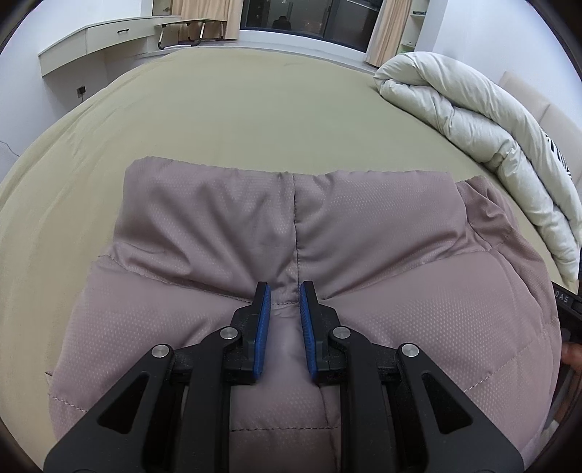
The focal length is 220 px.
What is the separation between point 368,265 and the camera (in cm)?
15.1

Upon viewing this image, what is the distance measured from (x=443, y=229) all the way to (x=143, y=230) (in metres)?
0.239

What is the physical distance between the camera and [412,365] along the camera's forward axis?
2.43 inches

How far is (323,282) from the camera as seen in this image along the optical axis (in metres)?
0.147

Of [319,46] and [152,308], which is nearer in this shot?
[152,308]

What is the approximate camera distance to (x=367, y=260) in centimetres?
15.1

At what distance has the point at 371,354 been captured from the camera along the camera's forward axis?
0.069 m

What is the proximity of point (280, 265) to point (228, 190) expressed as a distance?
0.062m

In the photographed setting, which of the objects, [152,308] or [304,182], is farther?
[304,182]

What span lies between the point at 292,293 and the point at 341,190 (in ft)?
0.267

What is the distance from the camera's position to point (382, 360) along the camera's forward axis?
0.230 ft

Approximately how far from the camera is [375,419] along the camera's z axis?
0.043m

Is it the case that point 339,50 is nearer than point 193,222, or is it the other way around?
point 193,222

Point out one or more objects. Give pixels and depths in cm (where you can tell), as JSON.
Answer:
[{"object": "rolled white duvet", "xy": [490, 120]}, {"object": "white wall desk", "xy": [91, 39]}, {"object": "folding stool", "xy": [189, 31]}, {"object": "olive bed sheet", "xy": [254, 108]}, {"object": "dark window", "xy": [309, 14]}, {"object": "mauve quilted puffer jacket", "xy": [291, 233], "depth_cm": 14.9}]

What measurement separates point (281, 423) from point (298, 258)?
10.1cm

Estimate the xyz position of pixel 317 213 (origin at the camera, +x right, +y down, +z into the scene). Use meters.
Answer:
(0.022, -0.018, 0.155)

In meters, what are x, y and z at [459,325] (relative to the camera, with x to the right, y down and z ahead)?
(0.116, 0.058, 0.110)

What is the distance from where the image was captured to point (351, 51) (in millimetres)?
1805
